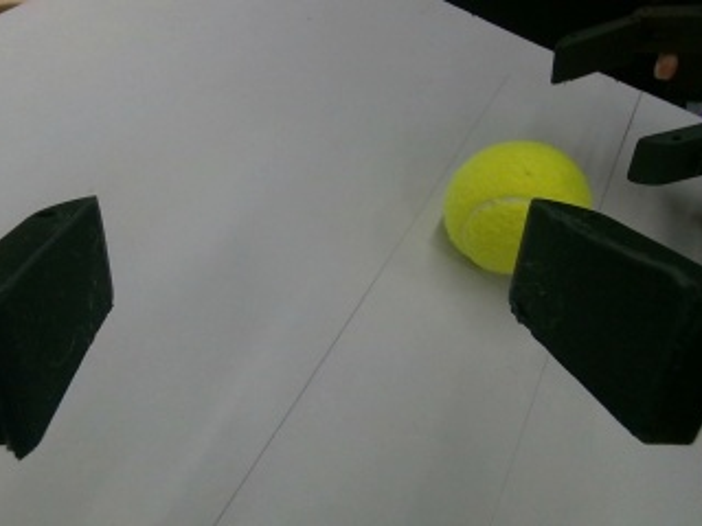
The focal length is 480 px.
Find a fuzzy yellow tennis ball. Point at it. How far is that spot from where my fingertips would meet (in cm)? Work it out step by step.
Where the fingertips would meet: pixel (301, 242), depth ≈ 10.8 cm
Fuzzy yellow tennis ball: pixel (518, 169), depth ≈ 21.8 cm
Ahead = object depth − fingertip depth = 21.8 − 10.8 = 11.0 cm
Right of the fingertips ≈ 10.5 cm
Down from the fingertips ≈ -3.8 cm
Straight-line distance = √(ahead² + right² + down²) = √(11.0² + 10.5² + (-3.8)²) = 15.7 cm
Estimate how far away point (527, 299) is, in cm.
9.4
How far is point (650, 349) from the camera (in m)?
0.069
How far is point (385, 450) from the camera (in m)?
0.202
